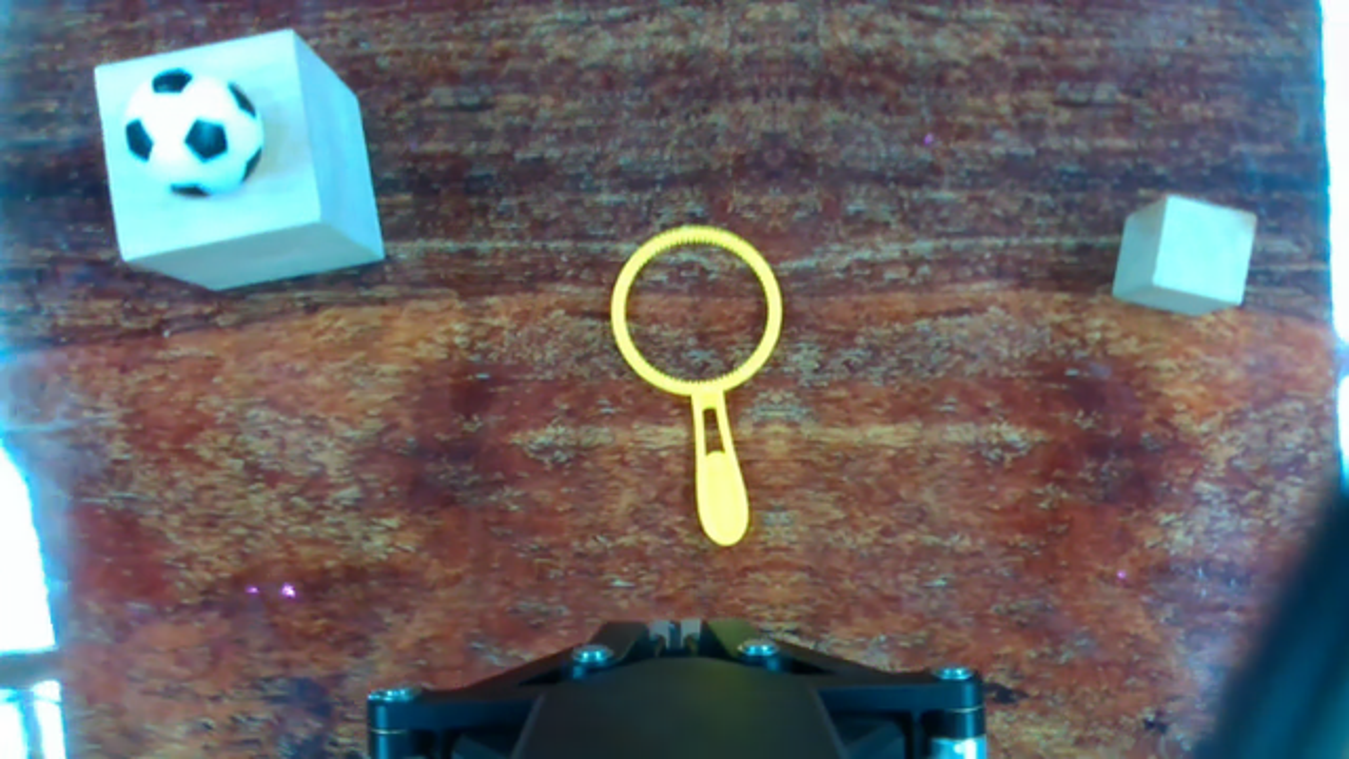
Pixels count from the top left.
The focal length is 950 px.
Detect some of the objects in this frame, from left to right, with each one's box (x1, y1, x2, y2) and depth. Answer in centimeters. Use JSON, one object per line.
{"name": "white cube block", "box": [95, 30, 384, 289], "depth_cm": 27.8}
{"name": "small soccer ball", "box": [124, 67, 263, 196], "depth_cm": 24.8}
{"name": "yellow bubble wand", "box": [611, 226, 782, 546], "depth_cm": 33.2}
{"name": "white cube block", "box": [1113, 196, 1256, 314], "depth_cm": 30.7}

